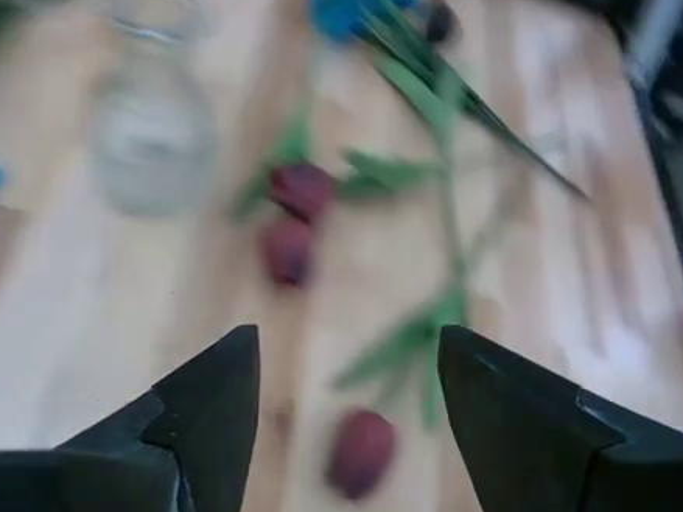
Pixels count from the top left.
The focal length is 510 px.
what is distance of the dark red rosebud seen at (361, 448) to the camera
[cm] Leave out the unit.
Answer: 26.6
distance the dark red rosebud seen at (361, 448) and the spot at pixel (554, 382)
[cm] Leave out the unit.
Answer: 20.4
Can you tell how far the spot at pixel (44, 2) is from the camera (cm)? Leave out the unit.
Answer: 37.1
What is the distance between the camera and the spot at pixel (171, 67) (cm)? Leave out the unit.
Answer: 23.4
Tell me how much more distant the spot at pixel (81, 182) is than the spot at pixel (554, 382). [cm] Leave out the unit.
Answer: 22.9
